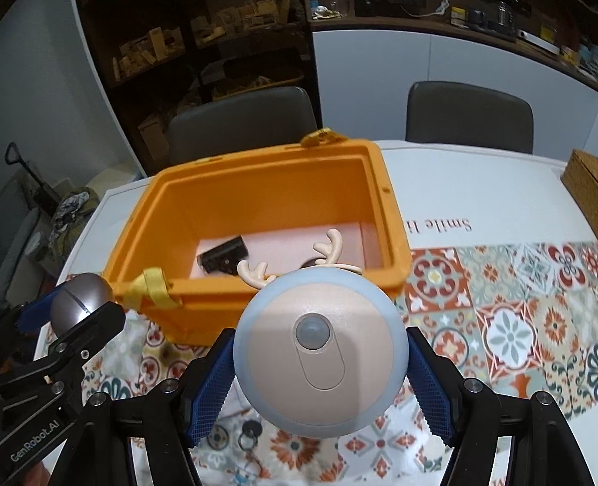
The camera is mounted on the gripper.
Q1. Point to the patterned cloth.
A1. (512,324)

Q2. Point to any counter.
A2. (512,189)

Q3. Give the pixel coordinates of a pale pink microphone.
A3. not in this picture

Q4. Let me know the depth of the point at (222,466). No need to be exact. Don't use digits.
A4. twenty-two centimetres

